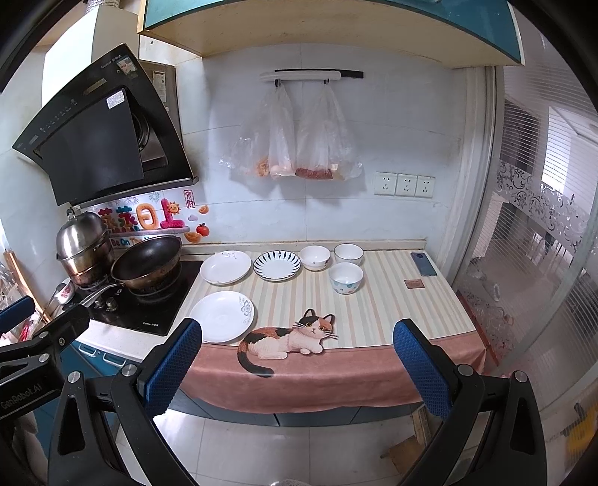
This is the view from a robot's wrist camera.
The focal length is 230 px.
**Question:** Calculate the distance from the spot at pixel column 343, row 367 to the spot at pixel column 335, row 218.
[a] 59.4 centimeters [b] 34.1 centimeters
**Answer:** a

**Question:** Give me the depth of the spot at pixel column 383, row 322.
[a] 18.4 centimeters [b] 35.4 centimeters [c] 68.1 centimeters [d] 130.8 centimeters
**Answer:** c

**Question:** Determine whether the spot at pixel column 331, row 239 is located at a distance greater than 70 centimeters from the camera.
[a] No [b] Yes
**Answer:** b

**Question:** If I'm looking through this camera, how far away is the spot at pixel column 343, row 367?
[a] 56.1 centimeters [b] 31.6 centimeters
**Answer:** a

